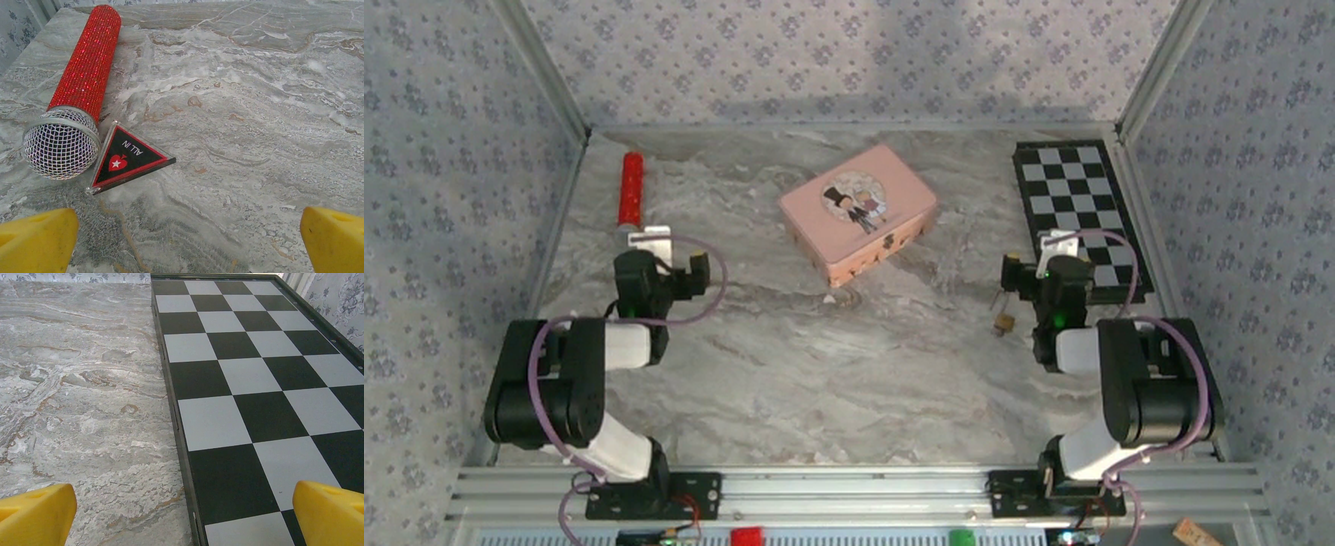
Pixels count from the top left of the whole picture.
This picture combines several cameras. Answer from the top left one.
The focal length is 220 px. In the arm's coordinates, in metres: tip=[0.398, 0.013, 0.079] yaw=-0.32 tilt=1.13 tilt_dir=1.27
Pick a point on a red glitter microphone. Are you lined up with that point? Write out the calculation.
Red glitter microphone: pixel (85, 62)
Spot straight below the gripper: (192, 253)
Gap right in the image ~ -0.095 m
Gap up in the image ~ 0.151 m
Image right, in the arm's axes = (cos(yaw), sin(yaw)) = (cos(-0.32), sin(-0.32)) = (0.949, -0.315)
Image up, in the arm's axes = (-sin(yaw), cos(yaw)) = (0.315, 0.949)
Move = gap right * image right + gap up * image up = -0.095 * (0.949, -0.315) + 0.151 * (0.315, 0.949) = (-0.043, 0.173) m
Target = tip + move = (0.398, 0.013) + (-0.043, 0.173) = (0.355, 0.186) m
Distance to move = sqrt((-0.043)**2 + 0.173**2) = 0.178 m
Lined up (within 0.02 m)? 0.178 >= 0.02, so no
